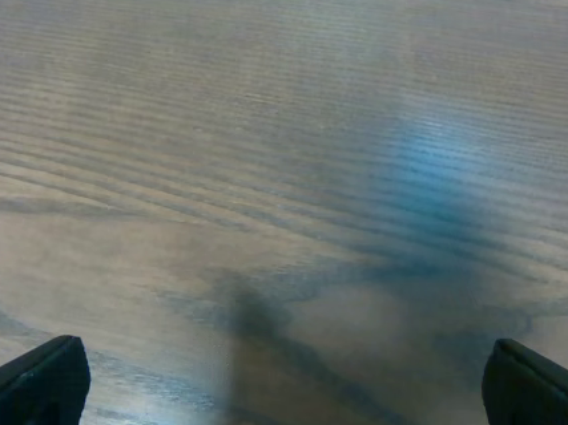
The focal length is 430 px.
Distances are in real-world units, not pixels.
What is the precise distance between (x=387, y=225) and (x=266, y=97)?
9.6 cm

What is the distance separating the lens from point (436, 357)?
175mm

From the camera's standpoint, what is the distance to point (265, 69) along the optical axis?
0.24 meters

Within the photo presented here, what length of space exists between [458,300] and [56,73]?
248 mm

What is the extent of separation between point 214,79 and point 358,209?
112 millimetres

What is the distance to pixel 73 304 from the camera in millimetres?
191

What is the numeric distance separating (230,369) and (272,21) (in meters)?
0.20

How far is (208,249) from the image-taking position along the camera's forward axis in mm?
199

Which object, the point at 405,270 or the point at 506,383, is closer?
the point at 506,383

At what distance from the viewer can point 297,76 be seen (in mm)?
241

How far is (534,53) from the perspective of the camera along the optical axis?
0.792ft

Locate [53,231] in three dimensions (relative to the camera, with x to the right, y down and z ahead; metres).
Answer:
(-0.111, 0.009, 0.206)

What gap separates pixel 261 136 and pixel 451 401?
0.15 metres

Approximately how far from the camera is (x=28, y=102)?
0.793 ft

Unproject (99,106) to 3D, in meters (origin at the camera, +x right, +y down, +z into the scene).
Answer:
(-0.103, -0.059, 0.238)

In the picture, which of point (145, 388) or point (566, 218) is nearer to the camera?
point (145, 388)

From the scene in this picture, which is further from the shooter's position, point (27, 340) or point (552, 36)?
point (552, 36)

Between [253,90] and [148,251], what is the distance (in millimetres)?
104

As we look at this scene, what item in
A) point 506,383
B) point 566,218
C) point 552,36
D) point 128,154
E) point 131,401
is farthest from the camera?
point 552,36

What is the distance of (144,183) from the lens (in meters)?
0.21

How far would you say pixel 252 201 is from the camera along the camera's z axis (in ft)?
0.69

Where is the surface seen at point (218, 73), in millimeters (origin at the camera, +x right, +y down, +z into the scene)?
(-37, -79, 244)

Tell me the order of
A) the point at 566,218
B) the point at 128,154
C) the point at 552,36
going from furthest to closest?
the point at 552,36, the point at 128,154, the point at 566,218
